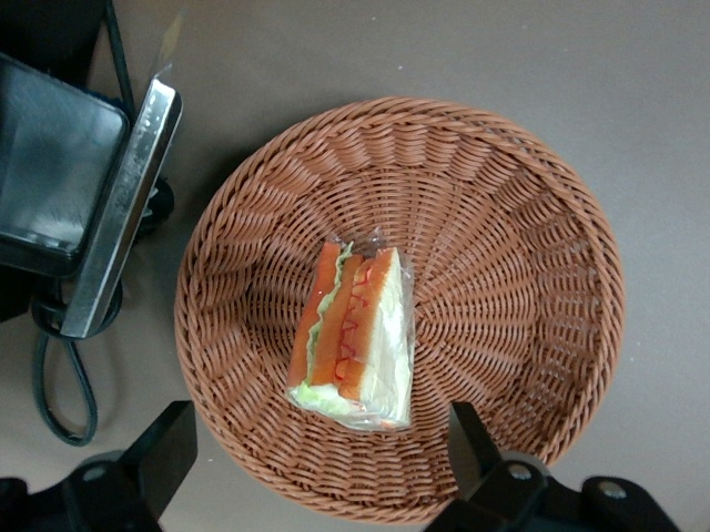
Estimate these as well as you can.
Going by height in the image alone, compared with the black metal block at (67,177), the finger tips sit lower.
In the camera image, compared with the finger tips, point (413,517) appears lower.
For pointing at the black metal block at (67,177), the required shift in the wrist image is up.
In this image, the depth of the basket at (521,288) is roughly 31 cm.
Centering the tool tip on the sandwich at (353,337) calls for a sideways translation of 1 cm to the right.
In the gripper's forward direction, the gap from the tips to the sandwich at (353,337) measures 6 cm.
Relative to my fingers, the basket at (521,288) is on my right.
